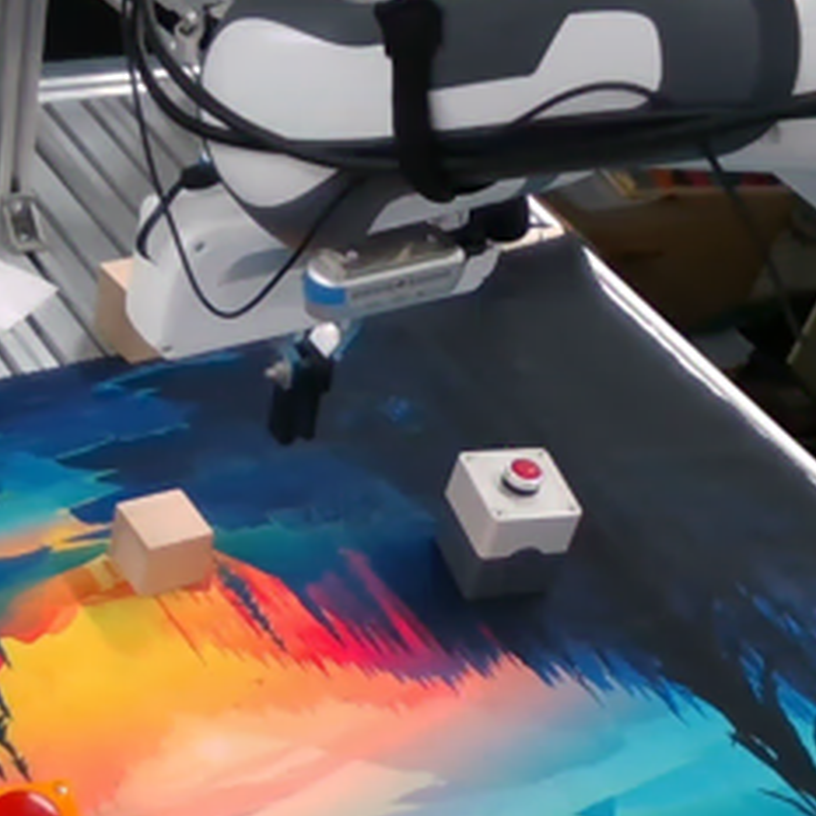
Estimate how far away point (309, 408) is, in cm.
85.6
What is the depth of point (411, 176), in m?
0.53
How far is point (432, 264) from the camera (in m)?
0.81
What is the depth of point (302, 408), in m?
0.85
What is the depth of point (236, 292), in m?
0.75
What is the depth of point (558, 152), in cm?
48.8
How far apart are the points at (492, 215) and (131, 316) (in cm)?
19.0
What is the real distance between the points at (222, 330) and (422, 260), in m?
0.11
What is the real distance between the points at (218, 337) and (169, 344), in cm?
2.7
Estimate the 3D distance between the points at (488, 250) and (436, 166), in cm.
30.7
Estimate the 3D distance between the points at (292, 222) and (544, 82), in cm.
13.7
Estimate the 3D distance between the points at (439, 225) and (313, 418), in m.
0.13
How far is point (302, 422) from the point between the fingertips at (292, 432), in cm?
1.8
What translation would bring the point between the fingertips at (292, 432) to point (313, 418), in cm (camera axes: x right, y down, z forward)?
1.2, -0.6, -1.3
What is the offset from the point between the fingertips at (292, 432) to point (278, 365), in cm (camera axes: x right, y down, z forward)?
-0.4, -3.0, -4.3
